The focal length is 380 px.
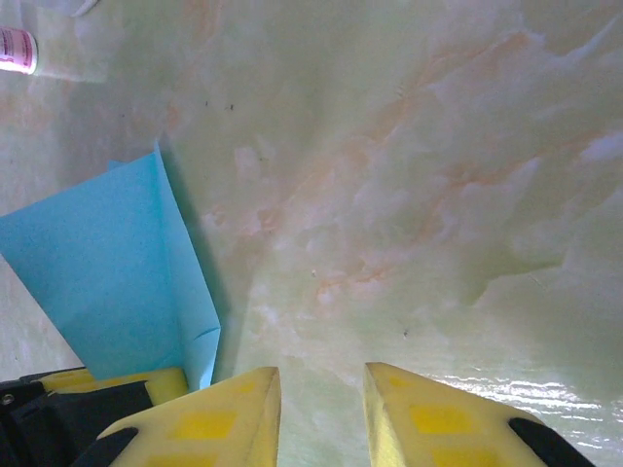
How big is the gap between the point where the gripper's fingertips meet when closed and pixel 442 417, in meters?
0.032

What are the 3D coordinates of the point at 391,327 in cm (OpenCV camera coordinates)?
(2.7, 3.2, 13.2)

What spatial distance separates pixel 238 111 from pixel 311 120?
3.9 centimetres

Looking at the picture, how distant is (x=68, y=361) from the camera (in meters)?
0.317

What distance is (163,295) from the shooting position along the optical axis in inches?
7.92

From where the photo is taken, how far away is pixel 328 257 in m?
0.144

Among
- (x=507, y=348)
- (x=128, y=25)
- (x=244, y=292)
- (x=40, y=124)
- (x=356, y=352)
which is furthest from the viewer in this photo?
(x=40, y=124)

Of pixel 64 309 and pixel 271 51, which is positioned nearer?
pixel 271 51

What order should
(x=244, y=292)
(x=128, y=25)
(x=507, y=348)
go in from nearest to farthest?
(x=507, y=348), (x=244, y=292), (x=128, y=25)

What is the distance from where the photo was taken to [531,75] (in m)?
0.098

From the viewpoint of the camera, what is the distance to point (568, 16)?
0.301 ft

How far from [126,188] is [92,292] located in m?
0.056

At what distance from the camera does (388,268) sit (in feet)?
0.425

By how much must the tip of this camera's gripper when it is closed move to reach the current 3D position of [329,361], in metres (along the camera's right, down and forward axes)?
(0.004, 0.014, 0.057)

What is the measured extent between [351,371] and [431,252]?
0.188 ft

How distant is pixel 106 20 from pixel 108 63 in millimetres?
23

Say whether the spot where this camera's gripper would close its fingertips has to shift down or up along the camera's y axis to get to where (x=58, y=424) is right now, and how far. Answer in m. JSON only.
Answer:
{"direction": "down", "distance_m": 0.041}

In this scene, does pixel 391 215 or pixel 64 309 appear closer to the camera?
pixel 391 215

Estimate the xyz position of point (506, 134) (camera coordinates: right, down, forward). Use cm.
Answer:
(5.3, -2.7, 10.3)

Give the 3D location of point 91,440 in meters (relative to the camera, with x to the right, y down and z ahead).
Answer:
(-0.092, 0.086, 0.156)

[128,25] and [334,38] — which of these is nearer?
[334,38]

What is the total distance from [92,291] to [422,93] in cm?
17.9

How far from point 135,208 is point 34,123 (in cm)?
17.4

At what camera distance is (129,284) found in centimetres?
19.6

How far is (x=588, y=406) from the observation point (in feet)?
0.329

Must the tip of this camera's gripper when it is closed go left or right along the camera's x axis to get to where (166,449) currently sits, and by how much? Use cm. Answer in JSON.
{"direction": "left", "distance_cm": 2.5}

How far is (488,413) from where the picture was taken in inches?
2.57
